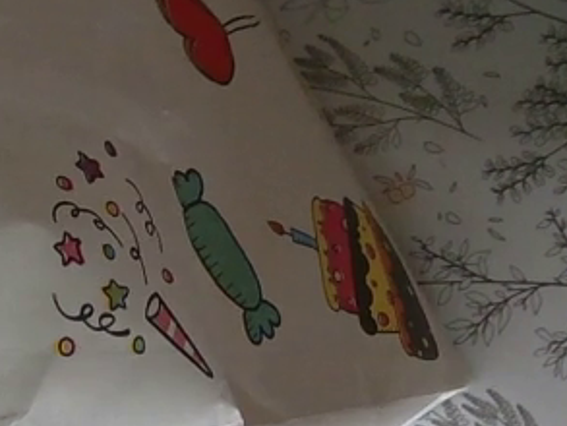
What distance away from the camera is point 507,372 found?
0.23 m

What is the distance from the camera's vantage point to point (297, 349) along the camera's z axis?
168mm

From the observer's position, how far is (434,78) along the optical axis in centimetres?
25.2

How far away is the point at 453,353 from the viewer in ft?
0.77

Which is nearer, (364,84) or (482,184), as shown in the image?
(482,184)

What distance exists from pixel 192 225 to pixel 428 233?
0.11 meters

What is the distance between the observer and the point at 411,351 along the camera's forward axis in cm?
21.3

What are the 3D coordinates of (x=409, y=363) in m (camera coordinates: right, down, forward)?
(0.034, 0.041, 0.208)

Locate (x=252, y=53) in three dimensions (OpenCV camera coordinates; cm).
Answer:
(-1.0, -5.0, 24.4)

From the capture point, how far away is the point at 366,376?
0.611 feet

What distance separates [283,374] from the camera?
0.16 meters

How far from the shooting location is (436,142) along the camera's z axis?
250 mm

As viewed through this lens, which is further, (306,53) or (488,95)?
(306,53)

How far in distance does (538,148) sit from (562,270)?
0.120 ft

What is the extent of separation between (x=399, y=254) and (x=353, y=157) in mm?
38

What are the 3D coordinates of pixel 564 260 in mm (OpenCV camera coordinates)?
(80, 14, 227)

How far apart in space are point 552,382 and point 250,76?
4.95 inches

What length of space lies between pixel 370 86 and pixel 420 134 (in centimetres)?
2.5

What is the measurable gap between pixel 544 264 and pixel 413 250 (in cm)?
4.0

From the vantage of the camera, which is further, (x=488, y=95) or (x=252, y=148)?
(x=488, y=95)

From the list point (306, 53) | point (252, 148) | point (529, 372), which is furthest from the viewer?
point (306, 53)

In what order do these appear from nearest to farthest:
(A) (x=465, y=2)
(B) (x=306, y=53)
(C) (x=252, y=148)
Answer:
1. (C) (x=252, y=148)
2. (A) (x=465, y=2)
3. (B) (x=306, y=53)

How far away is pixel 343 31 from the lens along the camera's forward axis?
270mm
